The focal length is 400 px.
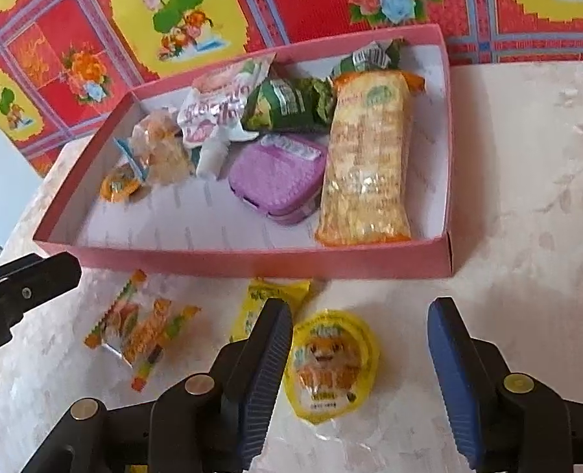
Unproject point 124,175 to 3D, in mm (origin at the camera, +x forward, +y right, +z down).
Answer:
(274, -124, -42)

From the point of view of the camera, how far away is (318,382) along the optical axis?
13.7 centimetres

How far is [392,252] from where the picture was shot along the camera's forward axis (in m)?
0.15

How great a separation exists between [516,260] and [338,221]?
82 millimetres

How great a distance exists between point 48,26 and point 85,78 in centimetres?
6.7

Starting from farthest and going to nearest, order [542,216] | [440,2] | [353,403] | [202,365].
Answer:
1. [440,2]
2. [202,365]
3. [542,216]
4. [353,403]

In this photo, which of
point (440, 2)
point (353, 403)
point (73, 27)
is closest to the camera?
point (353, 403)

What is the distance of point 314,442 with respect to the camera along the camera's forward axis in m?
0.14

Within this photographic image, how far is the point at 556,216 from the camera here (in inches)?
5.94

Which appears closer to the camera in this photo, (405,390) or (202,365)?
(405,390)

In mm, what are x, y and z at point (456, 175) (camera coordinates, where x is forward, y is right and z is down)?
(189, 84, -31)

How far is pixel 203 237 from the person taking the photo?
0.747 feet

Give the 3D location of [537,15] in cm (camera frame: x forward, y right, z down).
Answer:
(19.4, 15.5, -14.4)

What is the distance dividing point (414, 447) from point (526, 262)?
0.09 meters

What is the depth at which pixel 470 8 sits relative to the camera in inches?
8.18

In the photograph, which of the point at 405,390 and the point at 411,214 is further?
the point at 411,214

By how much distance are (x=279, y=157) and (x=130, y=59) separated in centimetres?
20.1

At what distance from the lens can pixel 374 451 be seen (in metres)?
0.13

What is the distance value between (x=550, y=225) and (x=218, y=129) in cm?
20.5

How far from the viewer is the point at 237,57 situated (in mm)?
286

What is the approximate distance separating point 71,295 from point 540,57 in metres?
0.37

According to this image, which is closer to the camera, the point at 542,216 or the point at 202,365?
the point at 542,216

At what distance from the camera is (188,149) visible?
27.0 centimetres
